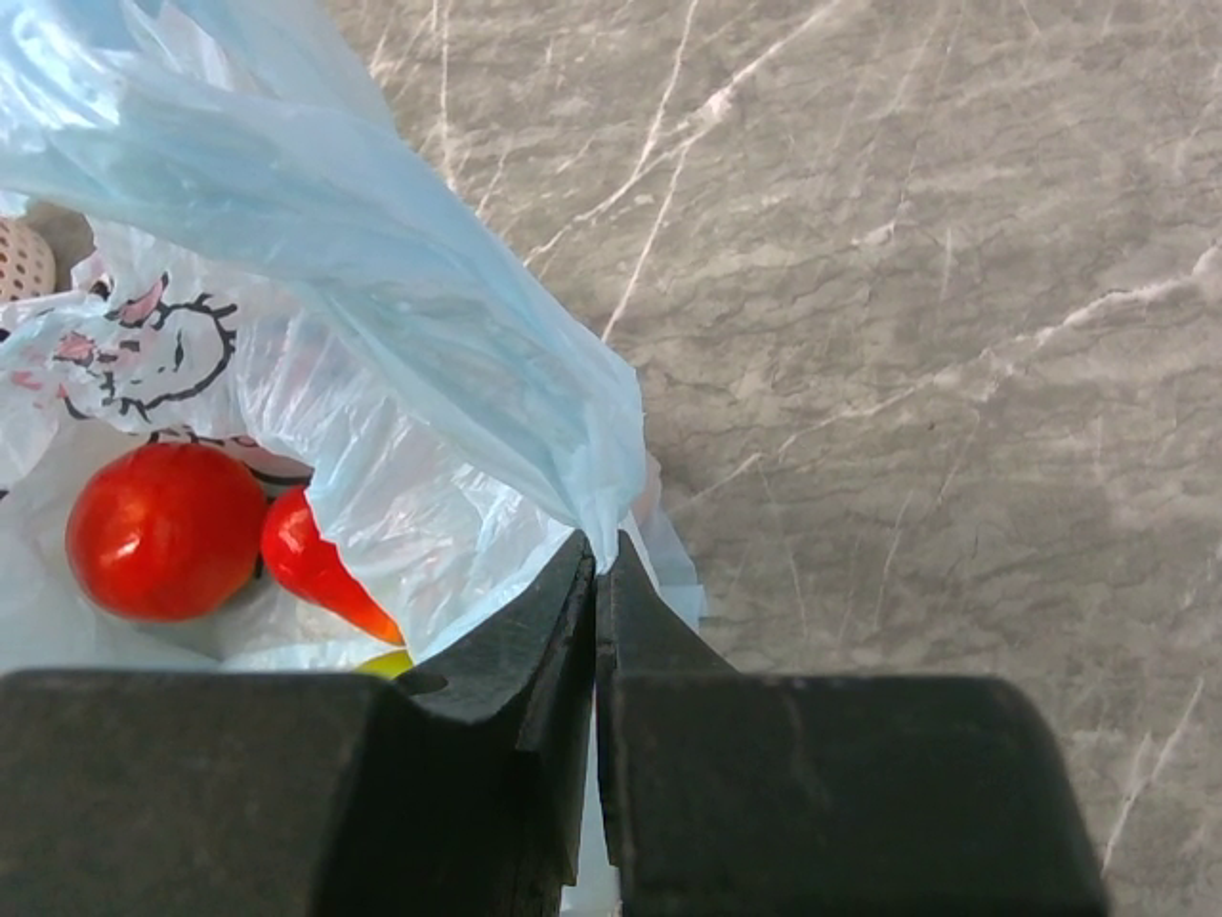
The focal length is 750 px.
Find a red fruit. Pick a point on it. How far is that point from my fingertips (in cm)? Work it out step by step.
Where the fingertips would meet: at (599, 548), depth: about 14.9 cm
Red fruit: at (167, 524), depth: about 30.5 cm
Forward = object depth - fingertip depth = 30.5 - 14.9 = 15.6 cm
Right of the fingertips: about -18.3 cm
Down from the fingertips: about 1.0 cm
Distance = sqrt(forward^2 + right^2 + down^2) = sqrt(15.6^2 + (-18.3)^2 + 1.0^2) = 24.1 cm
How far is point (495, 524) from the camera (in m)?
0.193
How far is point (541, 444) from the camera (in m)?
0.153
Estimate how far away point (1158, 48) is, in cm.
27.5
